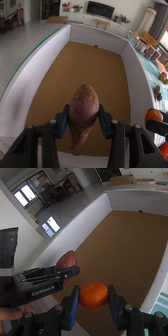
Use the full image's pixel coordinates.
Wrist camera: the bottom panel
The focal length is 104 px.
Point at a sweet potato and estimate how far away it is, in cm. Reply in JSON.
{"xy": [67, 260], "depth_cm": 19.3}
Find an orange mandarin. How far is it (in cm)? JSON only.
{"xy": [93, 295], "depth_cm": 9.9}
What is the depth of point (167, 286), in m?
0.182
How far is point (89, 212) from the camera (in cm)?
35.8
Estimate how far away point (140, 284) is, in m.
0.212
